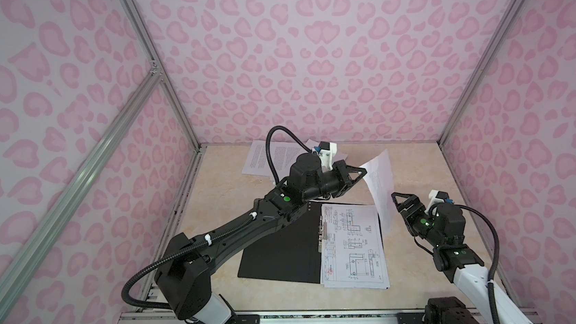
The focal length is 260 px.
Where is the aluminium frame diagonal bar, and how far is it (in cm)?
(154, 76), 90.6 cm
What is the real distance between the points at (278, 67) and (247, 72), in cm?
12.1
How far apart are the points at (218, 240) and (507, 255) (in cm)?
96.7
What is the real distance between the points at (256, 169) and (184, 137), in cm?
37.3
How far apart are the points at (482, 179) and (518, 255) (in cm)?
29.3
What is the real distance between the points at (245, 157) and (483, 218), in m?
0.924
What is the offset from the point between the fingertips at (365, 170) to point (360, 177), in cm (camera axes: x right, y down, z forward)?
-2.0, 1.7, -2.3
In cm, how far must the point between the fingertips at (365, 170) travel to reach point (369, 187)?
4.6
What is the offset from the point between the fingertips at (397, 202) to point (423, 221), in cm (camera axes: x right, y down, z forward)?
2.9, 3.5, -11.9
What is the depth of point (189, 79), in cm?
101.2
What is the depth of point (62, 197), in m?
0.583
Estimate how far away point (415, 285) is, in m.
0.828
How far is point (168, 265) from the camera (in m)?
0.447
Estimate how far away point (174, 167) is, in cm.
110.0
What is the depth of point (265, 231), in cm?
54.3
